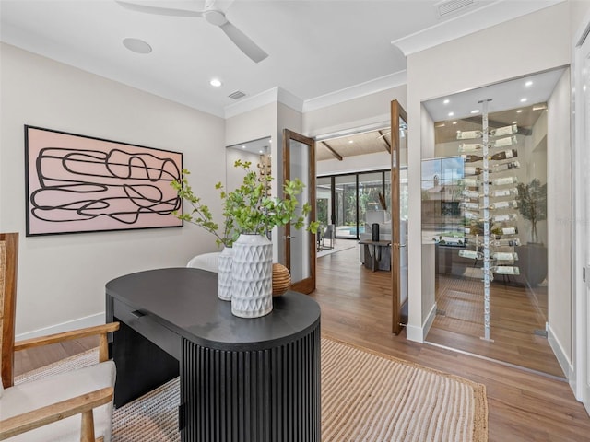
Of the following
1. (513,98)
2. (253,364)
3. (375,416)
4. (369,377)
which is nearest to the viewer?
(253,364)

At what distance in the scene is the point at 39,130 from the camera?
2.58 meters

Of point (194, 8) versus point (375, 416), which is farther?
point (194, 8)

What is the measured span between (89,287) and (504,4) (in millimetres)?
4678

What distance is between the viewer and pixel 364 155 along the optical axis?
9156 mm

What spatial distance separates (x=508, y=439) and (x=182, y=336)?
1863 millimetres

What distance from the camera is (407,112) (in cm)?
282

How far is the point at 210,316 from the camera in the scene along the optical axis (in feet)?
3.75

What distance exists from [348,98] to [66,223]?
3633mm

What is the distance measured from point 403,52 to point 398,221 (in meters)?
1.68

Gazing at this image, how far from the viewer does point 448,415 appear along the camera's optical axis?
5.45ft

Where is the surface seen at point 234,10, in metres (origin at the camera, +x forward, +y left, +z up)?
(2.20, 0.50, 1.74)

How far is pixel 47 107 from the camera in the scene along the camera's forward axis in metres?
2.66

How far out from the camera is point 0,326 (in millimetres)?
1218

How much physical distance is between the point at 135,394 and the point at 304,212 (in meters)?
1.80

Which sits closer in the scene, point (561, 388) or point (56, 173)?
point (561, 388)

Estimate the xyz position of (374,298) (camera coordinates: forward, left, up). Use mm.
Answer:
(3865, -1155, -1128)

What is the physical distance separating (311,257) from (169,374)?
2.57 metres

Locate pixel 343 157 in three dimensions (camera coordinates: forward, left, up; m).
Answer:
(9.66, -1.75, 2.32)

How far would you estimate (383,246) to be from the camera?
5.62m

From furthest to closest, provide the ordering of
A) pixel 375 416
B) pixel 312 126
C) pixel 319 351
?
pixel 312 126 > pixel 375 416 > pixel 319 351

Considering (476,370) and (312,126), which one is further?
(312,126)

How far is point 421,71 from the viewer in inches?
101
